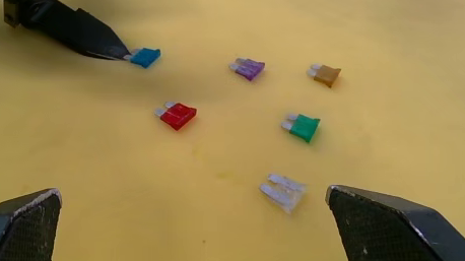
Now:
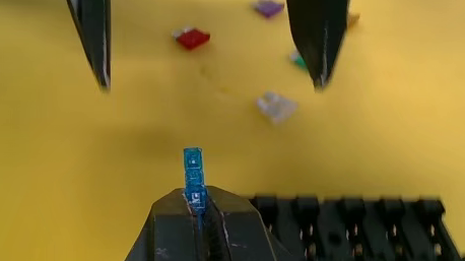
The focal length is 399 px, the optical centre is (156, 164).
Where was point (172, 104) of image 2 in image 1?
[171, 203]
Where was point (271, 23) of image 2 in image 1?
[256, 87]
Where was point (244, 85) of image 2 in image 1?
[243, 167]
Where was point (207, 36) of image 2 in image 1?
[193, 110]
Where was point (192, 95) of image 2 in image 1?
[191, 189]
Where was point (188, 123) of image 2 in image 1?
[194, 226]
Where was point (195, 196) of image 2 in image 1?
on the gripper
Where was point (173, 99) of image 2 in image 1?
[171, 196]
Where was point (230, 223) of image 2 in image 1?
on the gripper
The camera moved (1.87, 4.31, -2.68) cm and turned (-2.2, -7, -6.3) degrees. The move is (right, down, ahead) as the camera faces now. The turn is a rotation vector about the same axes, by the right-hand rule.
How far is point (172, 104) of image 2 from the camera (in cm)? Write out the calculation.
Match in image 1: (171, 203)
Lens distortion: small
Corrected for the turn = (171, 203) rotated by (2.2, 7, 6.3) degrees = (216, 192)
Shift in y = 192 - 104 = 88 px
Pixels from centre = 192 - 164 = 28 px
Depth = (focal length * move down - pixels from centre * move ahead) / shift = (399 * 4.31 - 28 * (-2.68)) / 88 = (1719.69 - (-75.04)) / 88 = 1794.73 / 88 = 20.4 cm
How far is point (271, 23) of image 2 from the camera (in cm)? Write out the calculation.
Match in image 1: (256, 87)
Lens distortion: small
Corrected for the turn = (256, 87) rotated by (2.2, 7, 6.3) degrees = (320, 82)
Shift in y = 82 - 23 = 59 px
Pixels from centre = 82 - 164 = -82 px
Depth = (focal length * move down - pixels from centre * move ahead) / shift = (399 * 4.31 - (-82) * (-2.68)) / 59 = (1719.69 - 219.76) / 59 = 1499.93 / 59 = 25.4 cm
